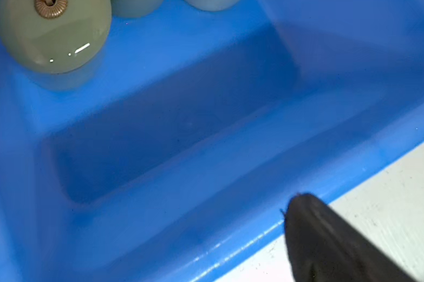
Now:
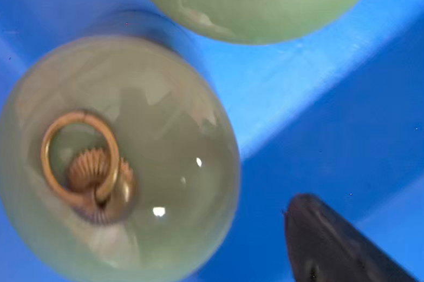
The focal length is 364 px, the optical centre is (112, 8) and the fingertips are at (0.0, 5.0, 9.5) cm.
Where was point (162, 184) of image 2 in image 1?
[77, 12]
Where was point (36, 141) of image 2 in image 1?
out of view
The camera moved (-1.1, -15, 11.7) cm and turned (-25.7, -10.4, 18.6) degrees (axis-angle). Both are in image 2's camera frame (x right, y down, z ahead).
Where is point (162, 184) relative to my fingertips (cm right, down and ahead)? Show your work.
Same point in image 1: (77, 12)
Lens distortion: small
With the camera's turn undone = (77, 12) rotated by (25.7, 10.4, -18.6) degrees = (118, -158)
Disparity in y = -158 - 184 = -342 px
Pixels from centre = -158 - 8 = -166 px
Depth = (focal length * move down - pixels from centre * move ahead) / disparity = (364 * (-15) - (-166) * 11.7) / (-342) = (-5460 - (-1942.2)) / (-342) = -3517.8 / (-342) = 10.3 cm
Right of the camera: about 1.4 cm
Down from the camera: about 4.7 cm
Offset = (right, down, depth) - fingertips = (1.4, 4.7, 10.3) - (0.0, 5.0, 9.5) = (1.4, -0.3, 0.8) cm
Is that point where the fingertips would close? maybe
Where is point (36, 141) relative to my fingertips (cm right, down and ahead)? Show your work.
Same point in image 1: out of view, so can't triangulate
Depth by eye: about 10.9 cm
Right of the camera: about -2.3 cm
Down from the camera: about 3.7 cm
Offset = (right, down, depth) - fingertips = (-2.3, 3.7, 10.9) - (0.0, 5.0, 9.5) = (-2.3, -1.3, 1.4) cm
Is that point where the fingertips would close? no
